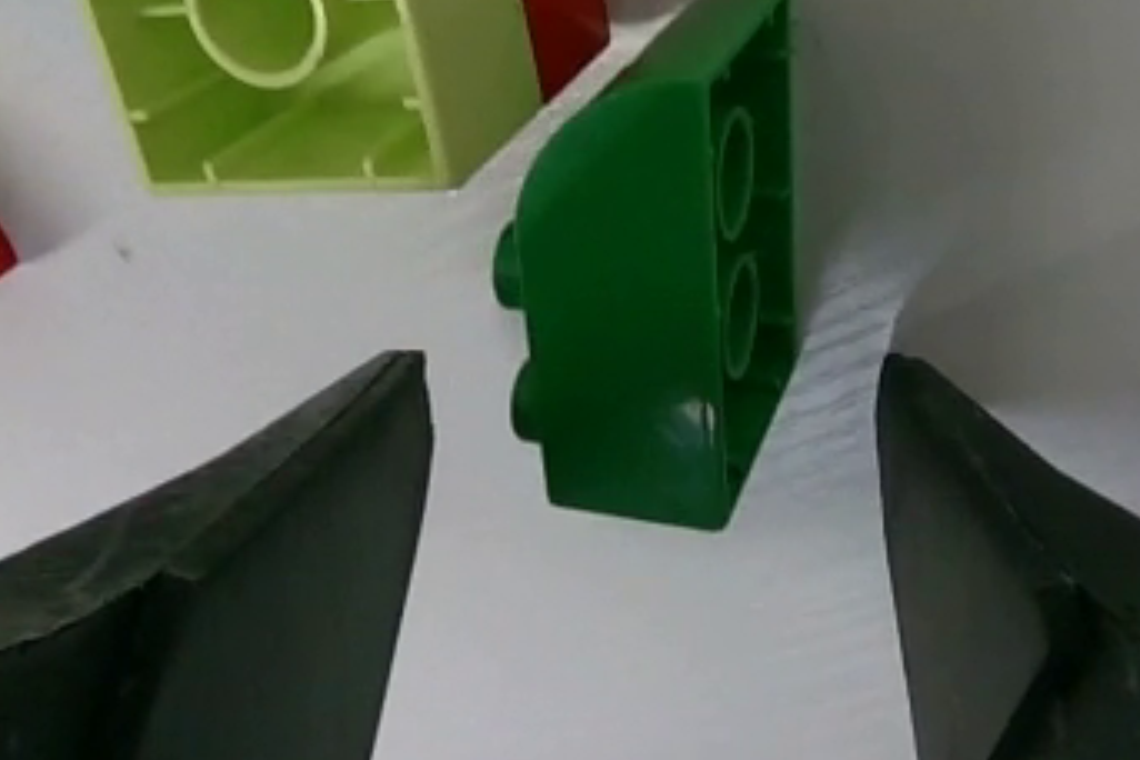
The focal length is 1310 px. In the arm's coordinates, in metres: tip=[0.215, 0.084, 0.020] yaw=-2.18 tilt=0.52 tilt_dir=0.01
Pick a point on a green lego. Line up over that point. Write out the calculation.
Green lego: pixel (645, 261)
Going straight down, the gripper lands at: (647, 388)
Offset right in the image ≈ 0.009 m
Offset up in the image ≈ 0.028 m
Image right, in the arm's axes = (cos(yaw), sin(yaw)) = (cos(-2.18), sin(-2.18)) = (-0.572, -0.820)
Image up, in the arm's axes = (-sin(yaw), cos(yaw)) = (0.820, -0.572)
Move = offset right × image right + offset up × image up = 0.009 × (-0.572, -0.820) + 0.028 × (0.820, -0.572) = (0.018, -0.023) m
New position = tip + move = (0.215, 0.084) + (0.018, -0.023) = (0.233, 0.061) m
Distance to move = √(0.018² + (-0.023)²) = 0.029 m
Lined up to begin with (within 0.02 m)? 0.029 ≥ 0.02, so no
